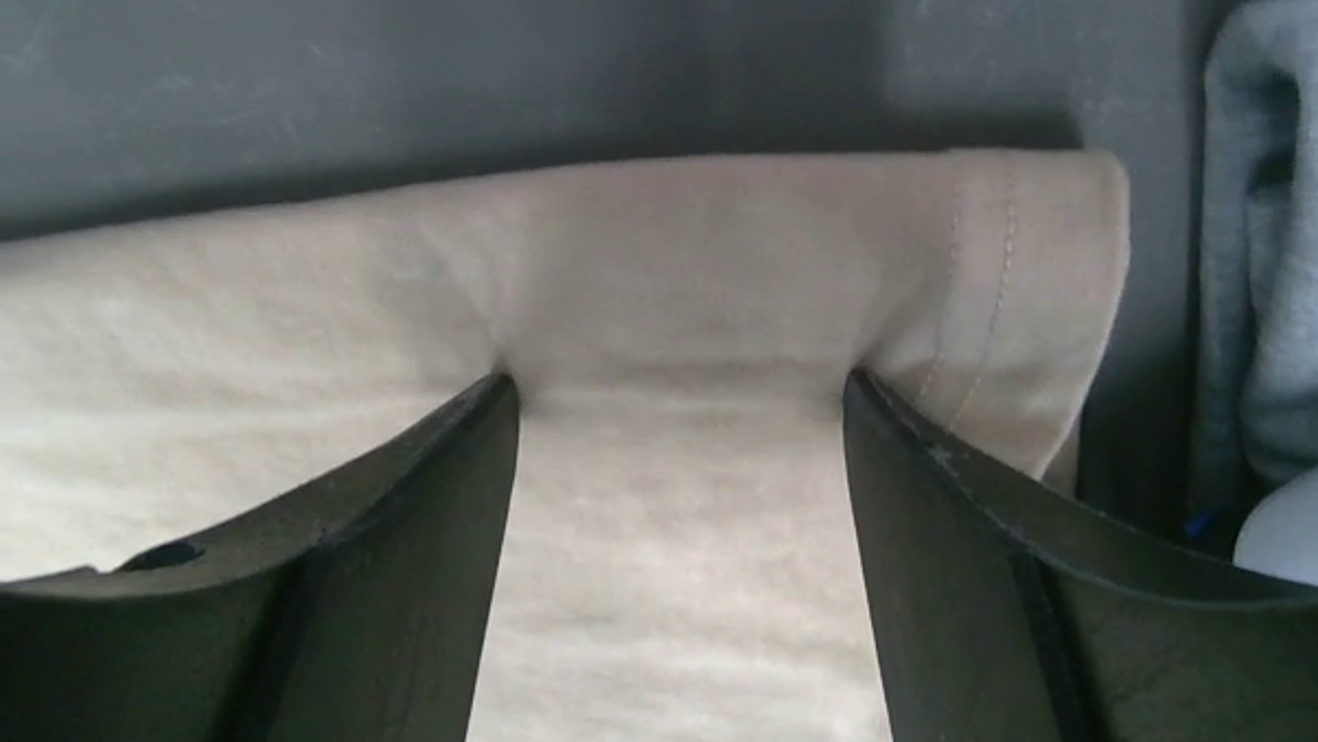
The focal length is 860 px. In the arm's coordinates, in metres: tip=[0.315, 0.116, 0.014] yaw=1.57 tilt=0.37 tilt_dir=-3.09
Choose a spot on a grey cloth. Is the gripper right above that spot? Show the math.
Grey cloth: pixel (1301, 187)
Where the gripper would land: (679, 388)
Error right in the picture ~ 0.079 m
Error up in the picture ~ 0.048 m
Picture right, in the arm's axes = (cos(yaw), sin(yaw)) = (cos(1.57), sin(1.57)) = (0.001, 1.000)
Picture up, in the arm's axes = (-sin(yaw), cos(yaw)) = (-1.000, 0.001)
Move = error right * picture right + error up * picture up = 0.079 * (0.001, 1.000) + 0.048 * (-1.000, 0.001) = (-0.048, 0.079) m
New position = tip + move = (0.315, 0.116) + (-0.048, 0.079) = (0.267, 0.195) m
Length of the move = sqrt((-0.048)**2 + 0.079**2) = 0.092 m
Lined up (within 0.02 m)? 0.092 >= 0.02, so no
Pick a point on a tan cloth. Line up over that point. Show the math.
Tan cloth: pixel (679, 309)
Where the gripper would land: (679, 388)
Error right in the picture ~ 0.000 m
Error up in the picture ~ 0.018 m
Picture right, in the arm's axes = (cos(yaw), sin(yaw)) = (cos(1.57), sin(1.57)) = (0.001, 1.000)
Picture up, in the arm's axes = (-sin(yaw), cos(yaw)) = (-1.000, 0.001)
Move = error right * picture right + error up * picture up = 0.000 * (0.001, 1.000) + 0.018 * (-1.000, 0.001) = (-0.018, 0.000) m
New position = tip + move = (0.315, 0.116) + (-0.018, 0.000) = (0.297, 0.116) m
Length of the move = sqrt((-0.018)**2 + 0.000**2) = 0.018 m
Lined up before moving (within 0.02 m)? 0.018 < 0.02, so yes
